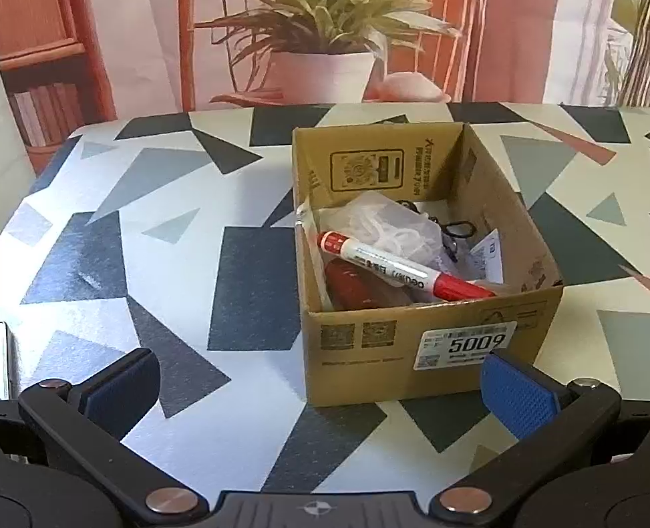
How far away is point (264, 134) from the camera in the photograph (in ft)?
1.896

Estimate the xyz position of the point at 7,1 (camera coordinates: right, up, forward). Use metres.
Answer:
(-0.448, 0.358, 0.508)

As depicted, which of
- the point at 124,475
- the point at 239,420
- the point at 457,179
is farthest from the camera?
the point at 457,179

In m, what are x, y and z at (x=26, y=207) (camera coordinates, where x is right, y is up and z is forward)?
(-0.344, 0.059, 0.488)

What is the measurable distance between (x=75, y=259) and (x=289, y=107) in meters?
0.345

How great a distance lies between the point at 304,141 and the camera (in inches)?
15.78

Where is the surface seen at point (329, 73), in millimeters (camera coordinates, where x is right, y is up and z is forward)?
(5, 250, 615)

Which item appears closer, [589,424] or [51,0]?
[589,424]

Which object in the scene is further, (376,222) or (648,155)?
(648,155)

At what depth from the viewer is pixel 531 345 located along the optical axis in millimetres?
279

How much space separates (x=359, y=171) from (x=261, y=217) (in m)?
0.105

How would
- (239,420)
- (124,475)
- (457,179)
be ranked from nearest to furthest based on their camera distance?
(124,475) < (239,420) < (457,179)

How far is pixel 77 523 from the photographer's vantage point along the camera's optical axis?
50 millimetres

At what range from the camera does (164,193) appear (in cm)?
49.7

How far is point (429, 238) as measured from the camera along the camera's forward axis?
1.155ft

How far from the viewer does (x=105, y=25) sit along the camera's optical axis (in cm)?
55.5

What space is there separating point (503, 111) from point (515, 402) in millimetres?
586

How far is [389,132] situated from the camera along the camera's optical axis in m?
0.396

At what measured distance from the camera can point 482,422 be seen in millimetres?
296

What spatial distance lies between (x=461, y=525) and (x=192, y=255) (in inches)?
15.56

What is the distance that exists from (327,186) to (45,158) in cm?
54.3
